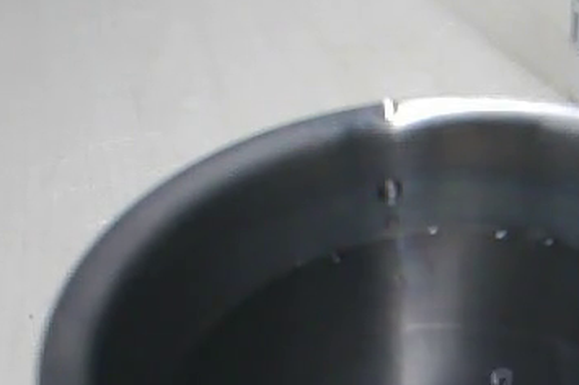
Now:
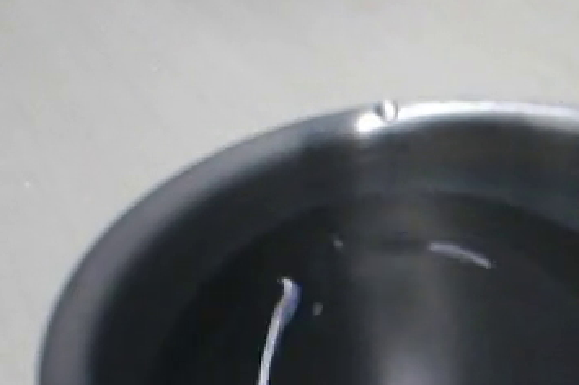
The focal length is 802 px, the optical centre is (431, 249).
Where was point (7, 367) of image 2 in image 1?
out of view
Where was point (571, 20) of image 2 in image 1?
out of view
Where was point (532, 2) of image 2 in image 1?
out of view
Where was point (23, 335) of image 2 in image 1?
out of view
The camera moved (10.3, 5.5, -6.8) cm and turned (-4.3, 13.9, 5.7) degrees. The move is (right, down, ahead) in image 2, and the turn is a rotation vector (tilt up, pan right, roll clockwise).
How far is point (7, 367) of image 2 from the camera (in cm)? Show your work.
In image 1: out of view, so can't triangulate
Depth ≈ 17.0 cm
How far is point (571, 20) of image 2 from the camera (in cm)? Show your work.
In image 1: out of view, so can't triangulate
Depth ≈ 32.0 cm
